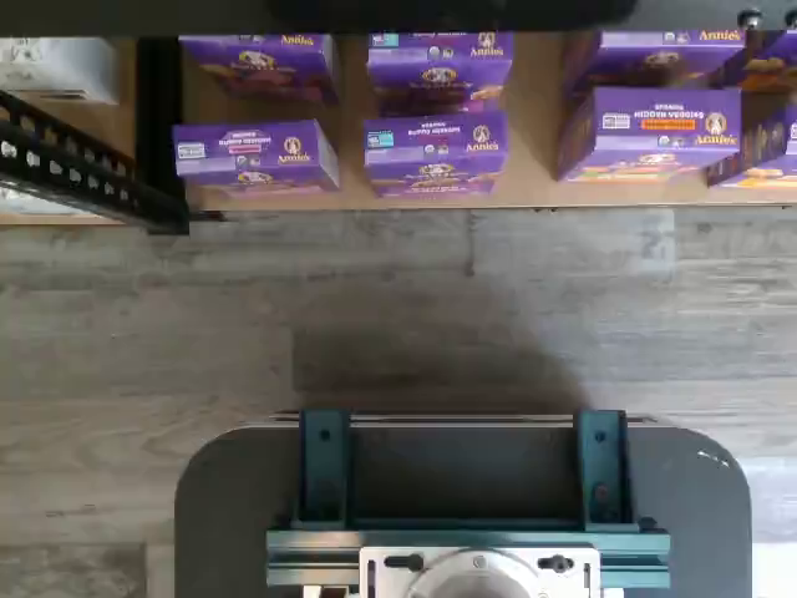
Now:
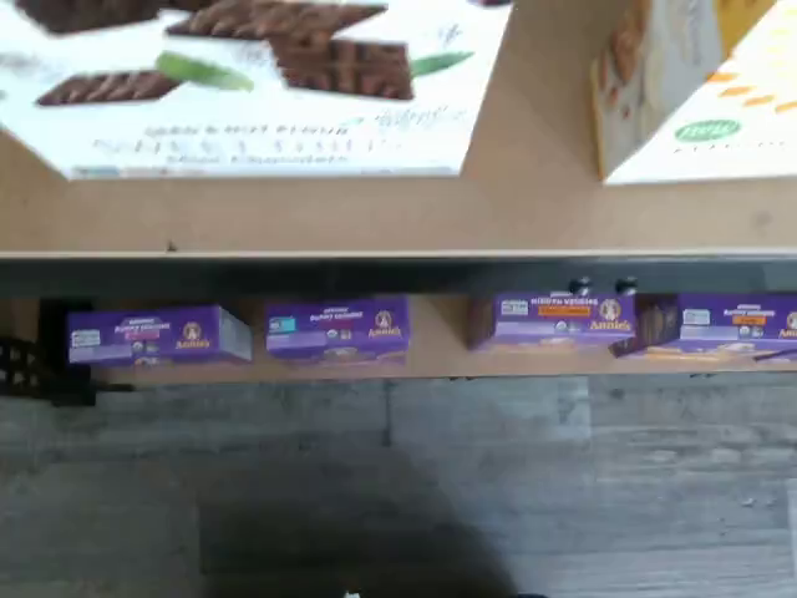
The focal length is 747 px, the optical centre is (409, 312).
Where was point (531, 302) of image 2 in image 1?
[634, 115]
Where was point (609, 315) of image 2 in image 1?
[715, 129]
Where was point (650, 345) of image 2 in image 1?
[750, 167]
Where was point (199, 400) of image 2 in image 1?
[287, 230]
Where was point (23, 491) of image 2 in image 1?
[126, 313]
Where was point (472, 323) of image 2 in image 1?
[562, 150]
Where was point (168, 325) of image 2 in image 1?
[269, 139]
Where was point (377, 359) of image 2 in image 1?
[468, 183]
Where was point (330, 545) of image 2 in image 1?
[415, 368]
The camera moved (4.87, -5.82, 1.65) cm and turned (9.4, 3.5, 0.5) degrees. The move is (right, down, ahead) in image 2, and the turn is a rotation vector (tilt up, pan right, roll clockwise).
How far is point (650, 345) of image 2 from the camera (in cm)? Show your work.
Match in image 1: (750, 167)
Lens distortion: small
Without the rotation = (750, 167) rotated by (-9.4, -3.5, -0.5) degrees = (690, 291)
Shift in y = 291 - 345 = -54 px
Pixels from centre = 291 - 312 = -21 px
Depth = (focal length * move down - pixels from centre * move ahead) / shift = (747 * (-5.82) - (-21) * 1.65) / (-54) = (-4347.54 - (-34.65)) / (-54) = -4312.89 / (-54) = 79.9 cm
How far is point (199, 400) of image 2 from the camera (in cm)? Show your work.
Match in image 1: (287, 230)
Lens distortion: small
Without the rotation = (287, 230) rotated by (-9.4, -3.5, -0.5) degrees = (240, 354)
Shift in y = 354 - 400 = -46 px
Pixels from centre = 354 - 312 = 42 px
Depth = (focal length * move down - pixels from centre * move ahead) / shift = (747 * (-5.82) - 42 * 1.65) / (-46) = (-4347.54 - 69.3) / (-46) = -4416.84 / (-46) = 96.0 cm
